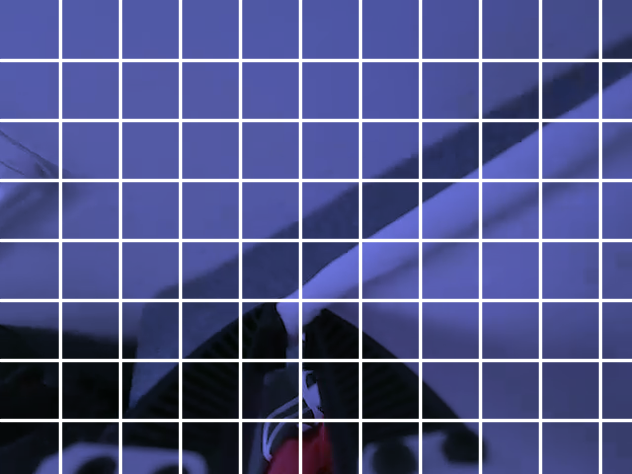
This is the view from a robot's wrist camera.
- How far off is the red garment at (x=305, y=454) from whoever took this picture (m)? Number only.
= 0.31
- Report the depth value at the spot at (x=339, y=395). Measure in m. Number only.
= 0.09
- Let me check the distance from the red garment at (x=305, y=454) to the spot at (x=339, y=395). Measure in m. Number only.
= 0.25
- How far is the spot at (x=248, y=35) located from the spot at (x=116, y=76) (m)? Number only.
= 0.14
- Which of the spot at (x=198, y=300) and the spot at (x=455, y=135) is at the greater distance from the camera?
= spot at (x=198, y=300)
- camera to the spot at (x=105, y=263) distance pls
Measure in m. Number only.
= 0.61
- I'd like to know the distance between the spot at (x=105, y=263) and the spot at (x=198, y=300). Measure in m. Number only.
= 0.14
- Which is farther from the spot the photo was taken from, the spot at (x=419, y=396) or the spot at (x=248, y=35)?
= spot at (x=248, y=35)
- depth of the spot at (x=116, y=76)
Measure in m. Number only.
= 0.44
